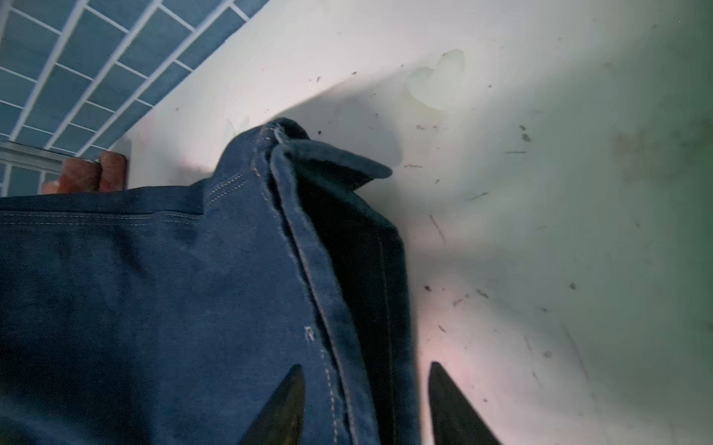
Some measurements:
Operator: Identify whichever of the spot at 515,38 and the spot at 87,52 lies farther from the camera.
Robot: the spot at 87,52
Operator: Camera-to-spot at 655,103 range? Report lengths in m. A rough figure will do.
Robot: 0.10 metres
Operator: Find the depth of the spot at 536,307. Report lengths in m. A rough figure will do.
Robot: 0.11 metres
Operator: What's the depth of the spot at 513,260 in this frame? Report lengths in m. A rough figure will do.
Robot: 0.12 metres
